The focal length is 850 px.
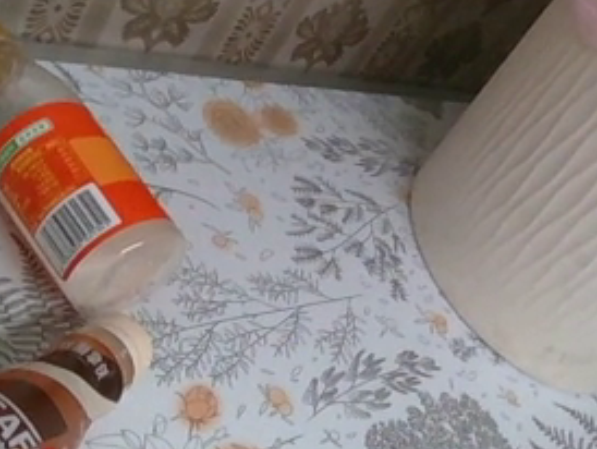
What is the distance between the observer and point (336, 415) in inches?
17.59

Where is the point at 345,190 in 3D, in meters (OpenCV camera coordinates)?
(0.032, -0.022, 0.574)

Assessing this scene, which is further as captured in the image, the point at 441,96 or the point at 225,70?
the point at 441,96

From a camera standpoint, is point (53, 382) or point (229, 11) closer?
point (53, 382)

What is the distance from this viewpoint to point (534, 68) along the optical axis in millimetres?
496

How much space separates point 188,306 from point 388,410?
126mm

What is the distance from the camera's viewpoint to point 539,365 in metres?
0.542

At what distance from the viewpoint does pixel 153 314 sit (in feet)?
1.408

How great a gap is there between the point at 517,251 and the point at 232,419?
0.674 feet

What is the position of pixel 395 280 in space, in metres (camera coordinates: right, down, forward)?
(0.063, 0.036, 0.543)

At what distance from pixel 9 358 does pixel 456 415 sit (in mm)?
254

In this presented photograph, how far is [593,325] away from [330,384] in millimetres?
172

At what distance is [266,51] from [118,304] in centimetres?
29.9

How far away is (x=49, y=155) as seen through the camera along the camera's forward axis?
1.256ft

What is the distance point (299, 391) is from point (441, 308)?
0.468 ft

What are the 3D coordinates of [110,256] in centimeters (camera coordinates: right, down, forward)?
(-8.0, 1.4, 36.9)

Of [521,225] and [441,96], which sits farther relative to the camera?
[441,96]

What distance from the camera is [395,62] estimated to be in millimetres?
716

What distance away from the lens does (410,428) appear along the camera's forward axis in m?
0.468

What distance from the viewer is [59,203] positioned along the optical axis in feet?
1.231

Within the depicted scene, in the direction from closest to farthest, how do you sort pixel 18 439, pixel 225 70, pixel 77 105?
pixel 18 439 → pixel 77 105 → pixel 225 70

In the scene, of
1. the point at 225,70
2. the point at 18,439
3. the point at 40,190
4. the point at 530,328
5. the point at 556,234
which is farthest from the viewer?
the point at 225,70

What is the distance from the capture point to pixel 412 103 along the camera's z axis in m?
0.694
